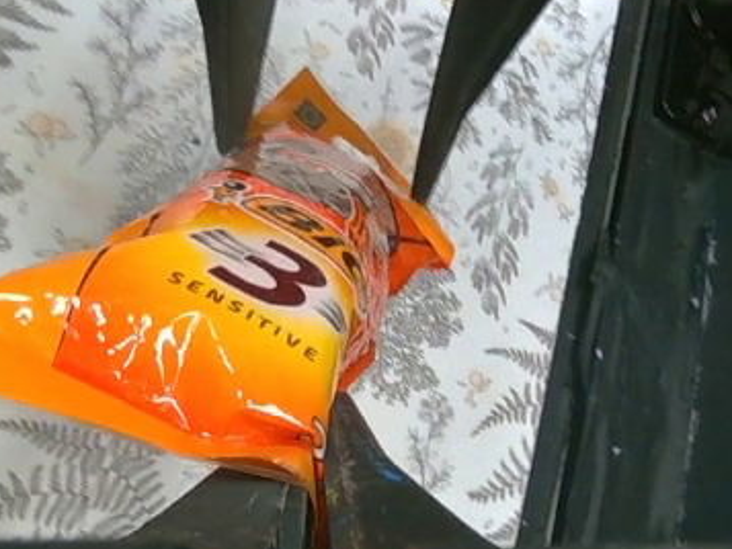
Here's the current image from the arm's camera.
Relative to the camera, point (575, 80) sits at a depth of 495 millimetres.
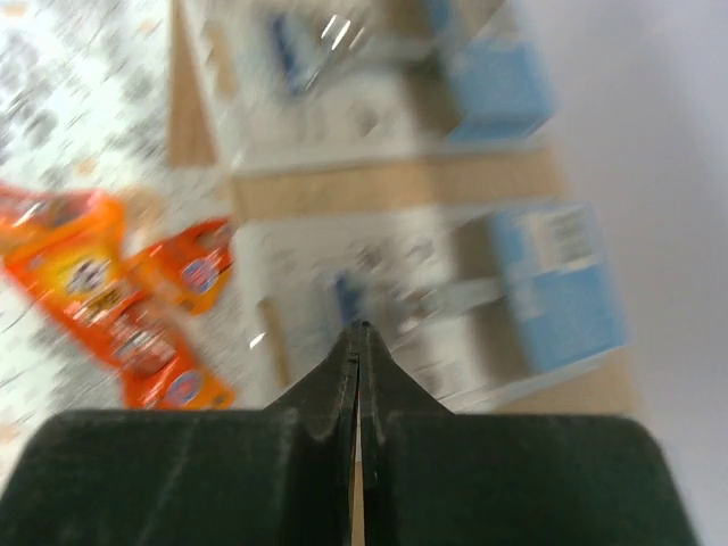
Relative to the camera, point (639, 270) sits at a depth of 401 millimetres.
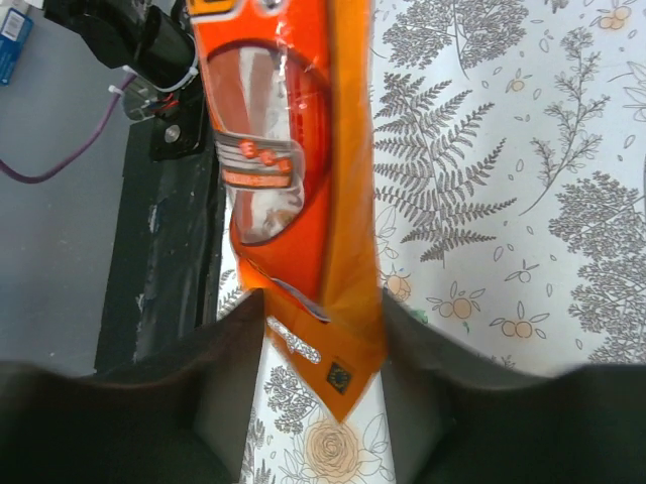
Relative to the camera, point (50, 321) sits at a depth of 430 millimetres.
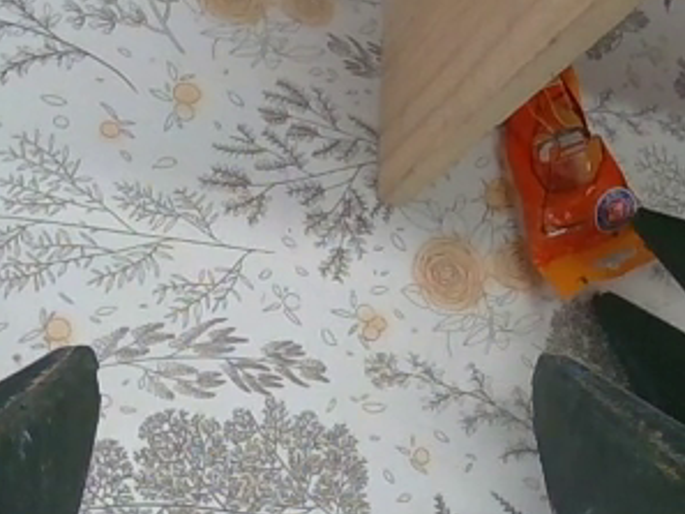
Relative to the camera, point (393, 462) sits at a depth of 419 millimetres.
